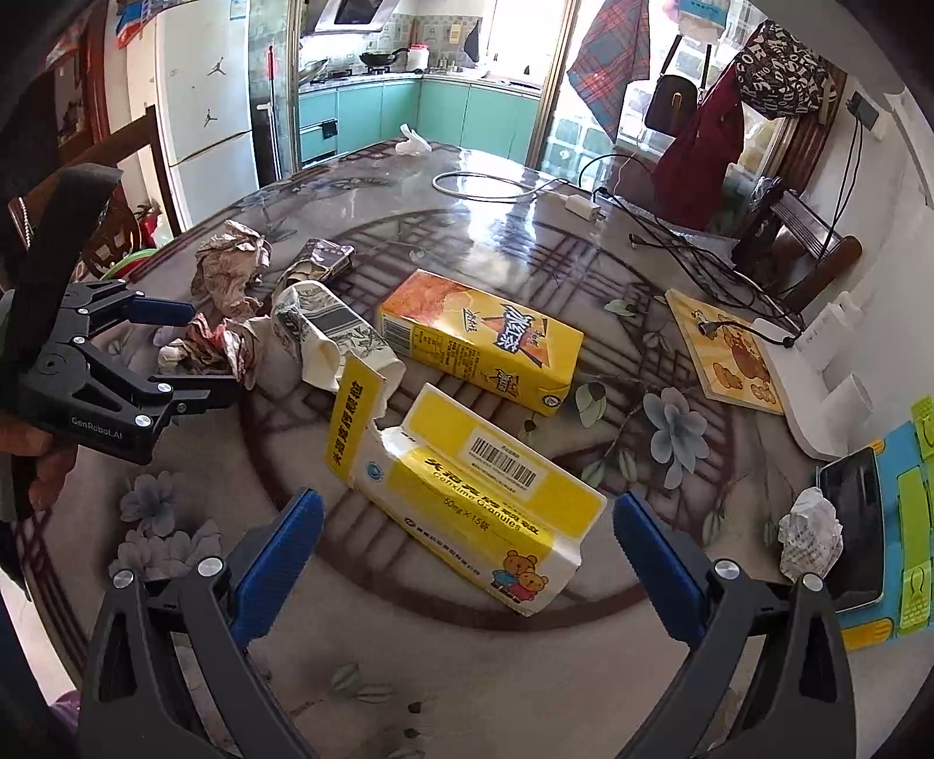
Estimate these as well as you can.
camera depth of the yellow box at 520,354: 22 centimetres
